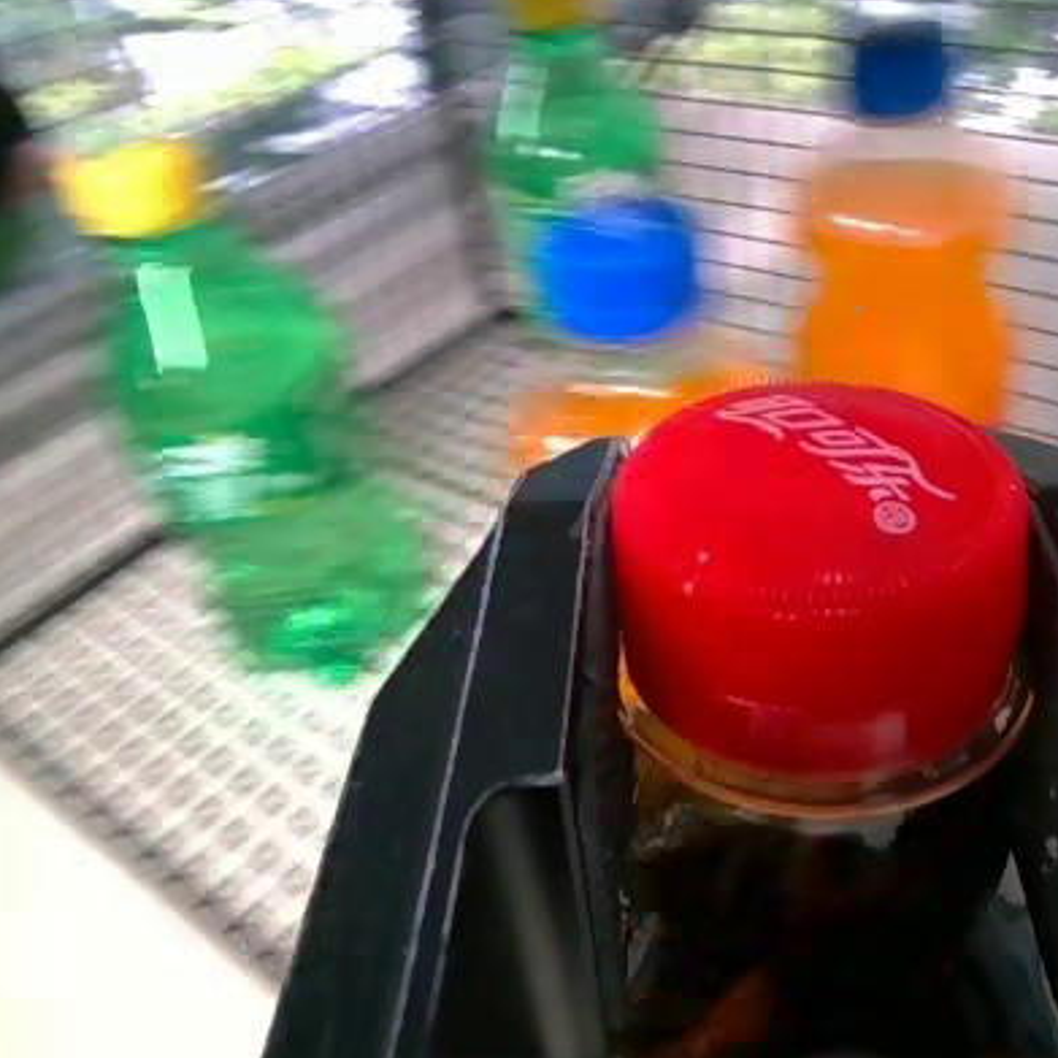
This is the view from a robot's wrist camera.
Grasp planning: width of the red cap located at [815, 545], in centimeters?
2.8 centimeters.

